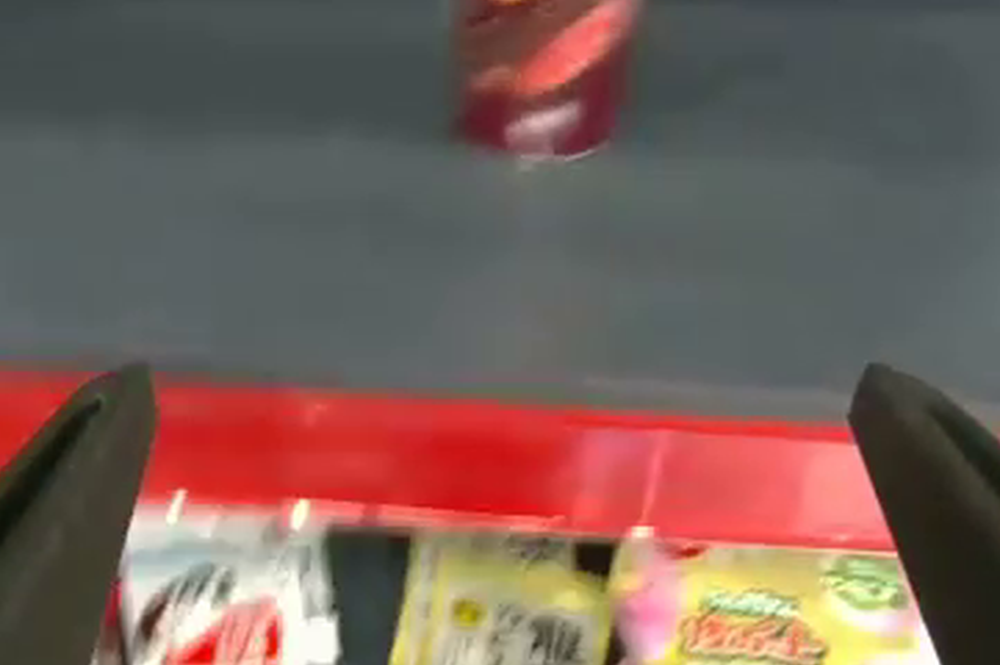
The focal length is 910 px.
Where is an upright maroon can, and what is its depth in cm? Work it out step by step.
Location: (549, 54)
Opposite edges: (458, 42), (630, 42)
Size in pixels = 630 - 458 = 172 px
True size: about 6.3 cm
Distance from the camera = focal length * true size / size in pixels = 910 * 6.3 / 172 = 33.3 cm
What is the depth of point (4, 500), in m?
0.098
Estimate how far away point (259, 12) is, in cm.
46.2
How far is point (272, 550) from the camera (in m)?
0.683
